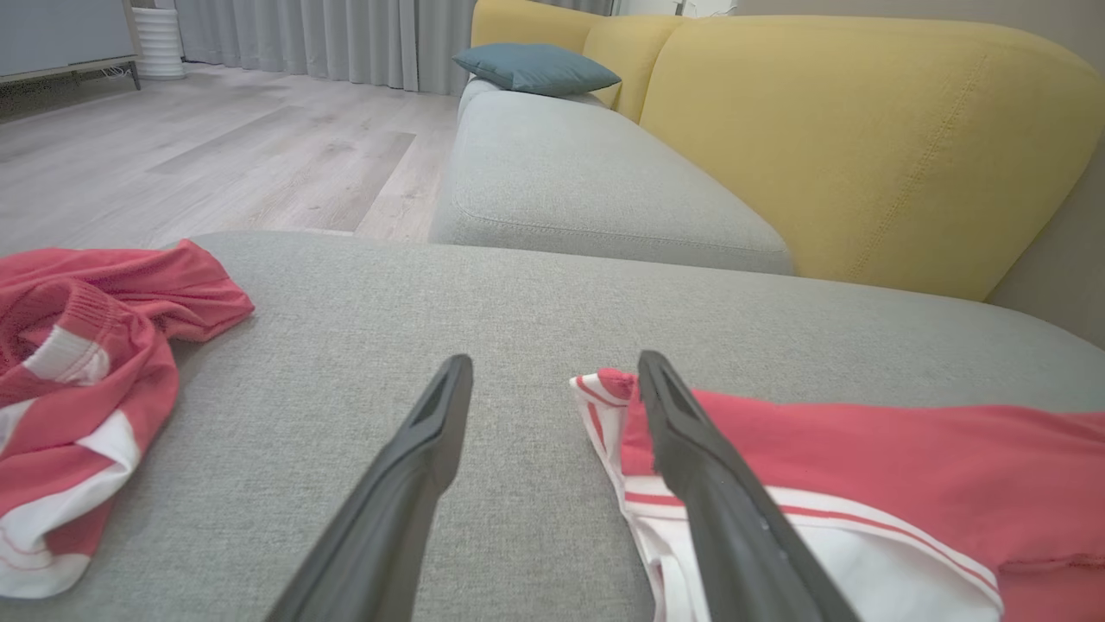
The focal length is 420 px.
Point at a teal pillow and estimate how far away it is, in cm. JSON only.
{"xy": [535, 67], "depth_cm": 146.8}
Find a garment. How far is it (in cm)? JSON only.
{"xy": [97, 305], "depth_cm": 16.8}
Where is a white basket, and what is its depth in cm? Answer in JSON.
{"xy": [151, 66], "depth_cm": 225.8}
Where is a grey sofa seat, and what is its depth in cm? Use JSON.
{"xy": [300, 387], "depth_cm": 21.8}
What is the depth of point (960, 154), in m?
0.515
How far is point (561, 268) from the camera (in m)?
0.386
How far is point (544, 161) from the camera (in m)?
0.705
